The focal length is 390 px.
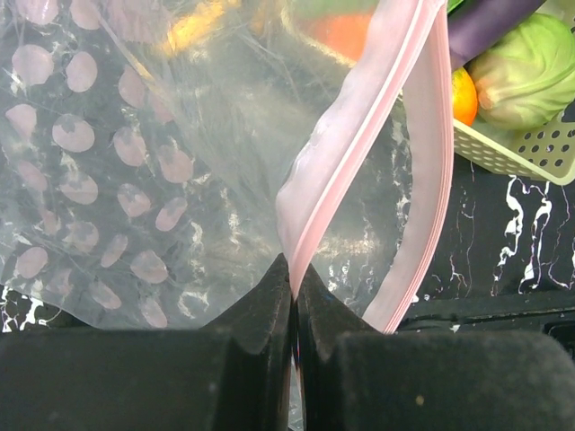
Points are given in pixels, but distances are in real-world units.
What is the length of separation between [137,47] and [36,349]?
34.2 centimetres

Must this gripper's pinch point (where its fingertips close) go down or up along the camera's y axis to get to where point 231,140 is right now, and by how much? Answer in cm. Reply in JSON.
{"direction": "up", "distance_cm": 8.6}

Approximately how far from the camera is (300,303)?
97 millimetres

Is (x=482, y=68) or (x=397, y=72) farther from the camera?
(x=482, y=68)

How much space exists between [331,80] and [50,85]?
230mm

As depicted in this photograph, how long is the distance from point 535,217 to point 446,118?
38.1 centimetres

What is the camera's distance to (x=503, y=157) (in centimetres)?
32.8

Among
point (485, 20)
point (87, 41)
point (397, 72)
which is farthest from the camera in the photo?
point (87, 41)

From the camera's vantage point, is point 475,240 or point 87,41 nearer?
point 87,41

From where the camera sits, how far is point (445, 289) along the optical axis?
418mm

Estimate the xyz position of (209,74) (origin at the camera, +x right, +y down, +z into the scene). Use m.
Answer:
(-0.067, -0.121, 0.337)

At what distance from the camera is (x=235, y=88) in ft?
1.127

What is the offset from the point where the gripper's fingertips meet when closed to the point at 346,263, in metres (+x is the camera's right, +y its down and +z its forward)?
(0.057, 0.029, 0.238)

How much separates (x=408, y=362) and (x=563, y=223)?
0.520m

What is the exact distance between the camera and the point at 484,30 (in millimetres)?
296

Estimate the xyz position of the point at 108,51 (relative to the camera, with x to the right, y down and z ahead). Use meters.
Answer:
(-0.145, -0.133, 0.318)

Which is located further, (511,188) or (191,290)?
(511,188)

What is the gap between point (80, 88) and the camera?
0.317 metres

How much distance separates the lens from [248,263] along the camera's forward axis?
1.198 ft

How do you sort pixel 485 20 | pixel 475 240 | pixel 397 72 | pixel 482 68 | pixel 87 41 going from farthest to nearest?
pixel 475 240 → pixel 482 68 → pixel 87 41 → pixel 485 20 → pixel 397 72

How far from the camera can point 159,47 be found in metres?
0.326

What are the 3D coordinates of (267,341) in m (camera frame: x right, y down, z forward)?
(-0.003, 0.022, 0.068)

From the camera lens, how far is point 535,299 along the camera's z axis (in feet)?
1.471

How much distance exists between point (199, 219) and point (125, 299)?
96 millimetres

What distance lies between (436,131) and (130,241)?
28.2cm

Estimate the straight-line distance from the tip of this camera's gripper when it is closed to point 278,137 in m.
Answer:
0.226

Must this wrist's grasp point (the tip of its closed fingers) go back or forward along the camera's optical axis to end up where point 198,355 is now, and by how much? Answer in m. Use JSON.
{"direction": "back", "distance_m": 0.116}
